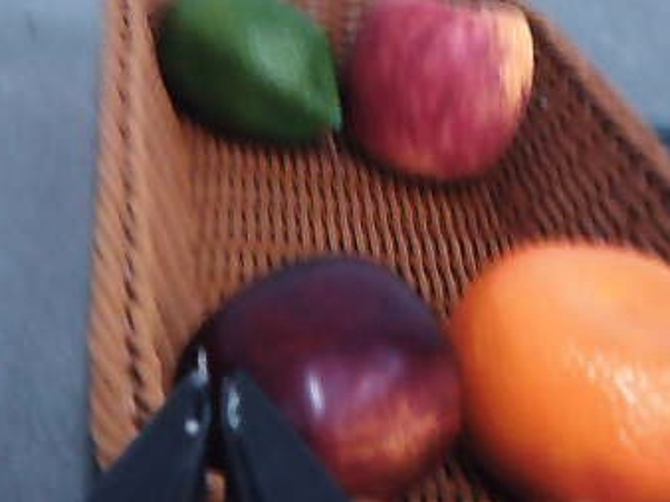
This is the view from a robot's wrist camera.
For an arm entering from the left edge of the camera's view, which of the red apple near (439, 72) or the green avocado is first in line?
the green avocado
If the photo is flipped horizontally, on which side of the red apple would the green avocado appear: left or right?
right
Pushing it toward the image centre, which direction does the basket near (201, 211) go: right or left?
right
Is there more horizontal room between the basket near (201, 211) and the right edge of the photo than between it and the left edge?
yes
